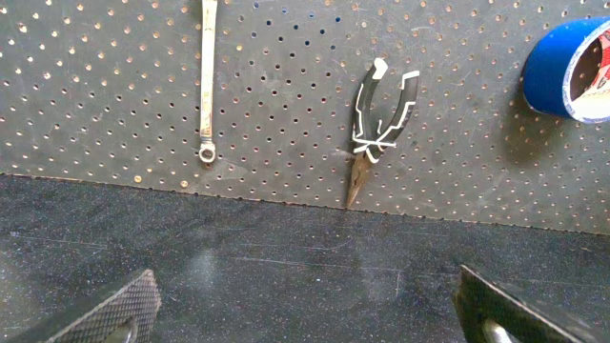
Question: Give a pixel on the long silver wrench, and its distance along the optical axis in inches.
Answer: <207, 76>, 12.0 inches

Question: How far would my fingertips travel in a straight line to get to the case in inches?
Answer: not found

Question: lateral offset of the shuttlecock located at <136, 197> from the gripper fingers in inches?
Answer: no shuttlecock in this image

